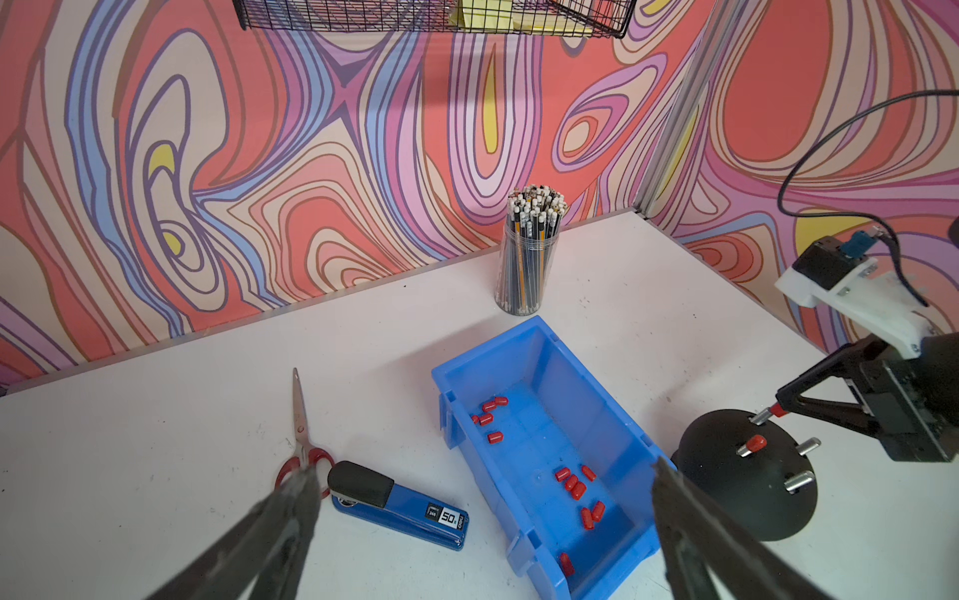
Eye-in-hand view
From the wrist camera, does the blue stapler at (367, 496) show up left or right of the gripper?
Left.

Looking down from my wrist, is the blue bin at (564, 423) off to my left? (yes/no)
No.

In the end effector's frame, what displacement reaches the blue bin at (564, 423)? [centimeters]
Right 10.9 cm, then down 25.0 cm, then forward 25.7 cm.

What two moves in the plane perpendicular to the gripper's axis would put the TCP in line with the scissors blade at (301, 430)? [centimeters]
Left 22.5 cm, then down 24.2 cm.

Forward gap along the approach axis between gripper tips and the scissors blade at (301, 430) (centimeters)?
24.0 cm.

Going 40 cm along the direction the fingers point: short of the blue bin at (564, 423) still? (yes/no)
No.

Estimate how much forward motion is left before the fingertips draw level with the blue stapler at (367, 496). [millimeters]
146 mm.

